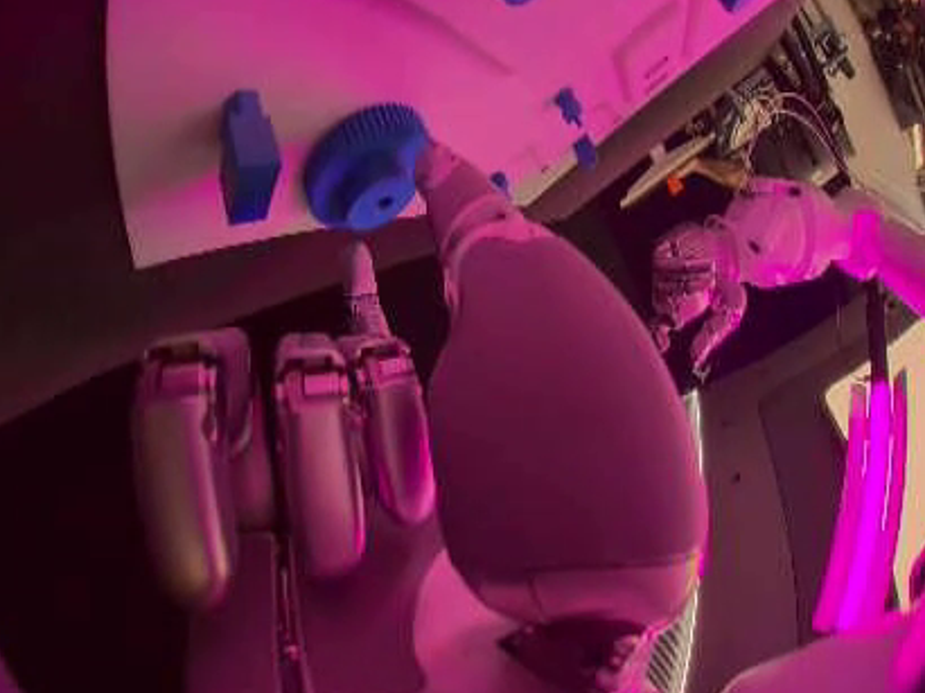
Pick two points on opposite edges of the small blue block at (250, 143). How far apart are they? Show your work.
Physical span ≈ 3.1 cm
Edges: (250, 91), (250, 222)
Span in the image = 222 - 91 = 131 px
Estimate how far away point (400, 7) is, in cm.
7.3
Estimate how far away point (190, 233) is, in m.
0.098
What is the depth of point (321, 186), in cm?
10.9
